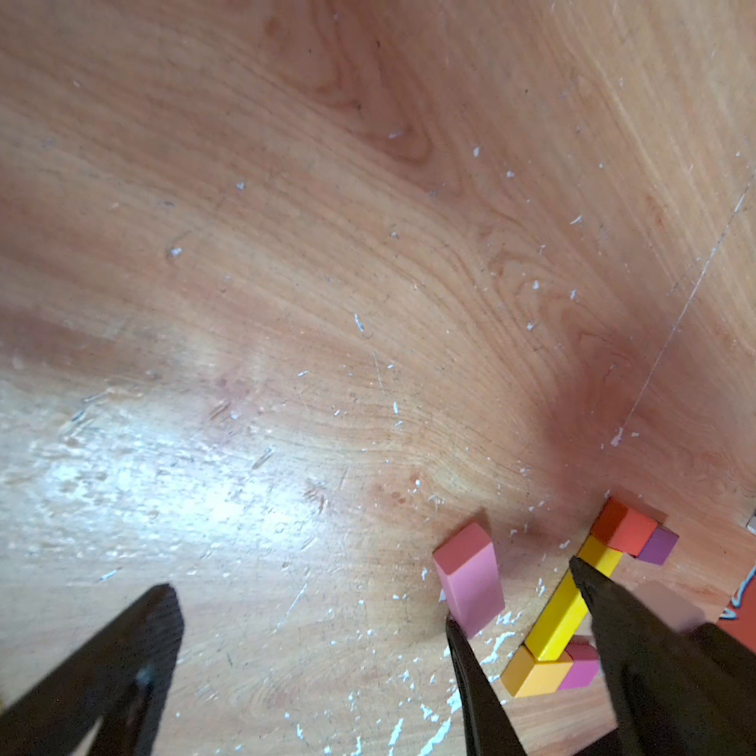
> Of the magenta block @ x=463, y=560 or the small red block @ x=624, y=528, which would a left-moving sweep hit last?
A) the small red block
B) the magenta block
B) the magenta block
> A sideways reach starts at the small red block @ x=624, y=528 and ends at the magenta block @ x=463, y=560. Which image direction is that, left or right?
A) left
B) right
A) left
